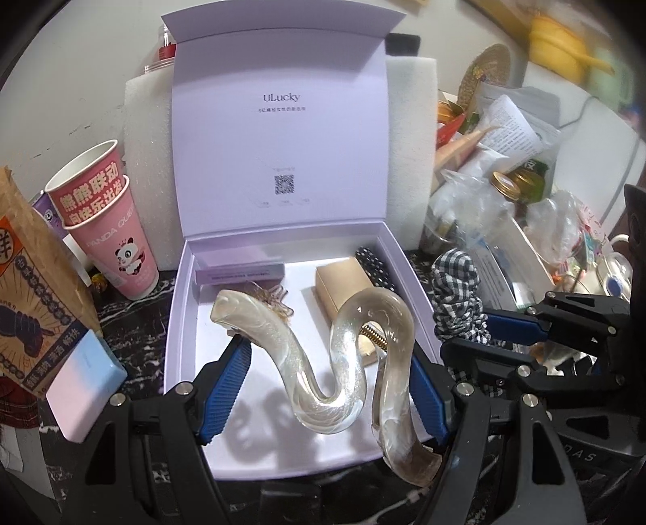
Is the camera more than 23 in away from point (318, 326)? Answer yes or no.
No
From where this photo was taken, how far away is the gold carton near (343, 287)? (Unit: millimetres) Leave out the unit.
229
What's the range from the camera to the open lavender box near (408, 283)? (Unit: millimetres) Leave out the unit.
237
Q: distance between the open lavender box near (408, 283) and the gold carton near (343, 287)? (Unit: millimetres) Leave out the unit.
66
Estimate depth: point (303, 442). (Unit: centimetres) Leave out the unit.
17.1
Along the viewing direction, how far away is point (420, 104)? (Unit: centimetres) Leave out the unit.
20.8
